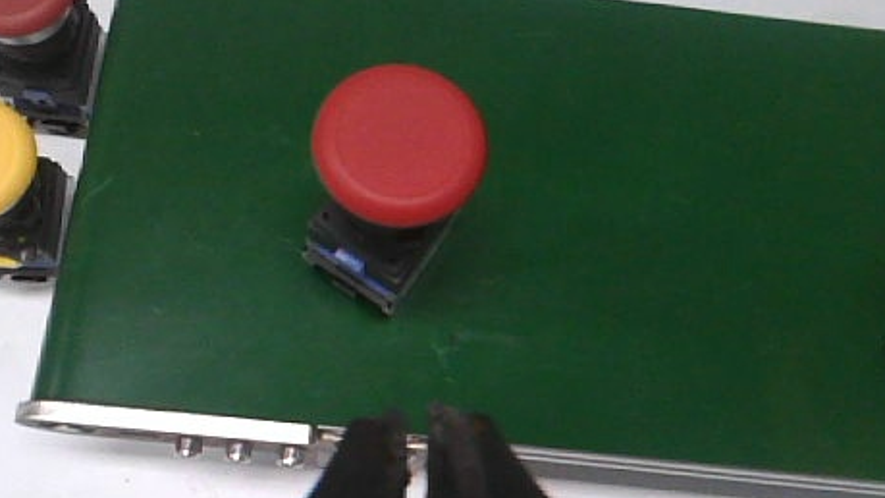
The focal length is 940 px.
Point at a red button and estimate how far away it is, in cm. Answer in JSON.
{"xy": [398, 141], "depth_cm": 21.1}
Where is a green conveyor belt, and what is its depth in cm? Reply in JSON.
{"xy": [668, 276], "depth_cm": 28.2}
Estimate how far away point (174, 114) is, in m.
0.283
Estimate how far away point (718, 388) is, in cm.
27.2
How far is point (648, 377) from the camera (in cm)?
27.2
